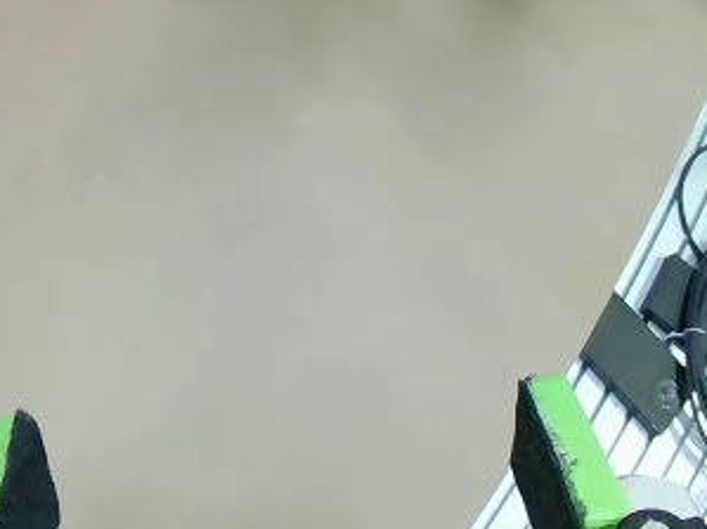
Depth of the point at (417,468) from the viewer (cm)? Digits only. 51.0
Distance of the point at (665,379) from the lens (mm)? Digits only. 704
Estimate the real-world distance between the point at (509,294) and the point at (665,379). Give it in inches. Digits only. 9.7
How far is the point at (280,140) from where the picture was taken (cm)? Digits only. 53.1
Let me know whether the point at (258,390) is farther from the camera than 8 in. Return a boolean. true
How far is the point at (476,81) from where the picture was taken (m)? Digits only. 0.572
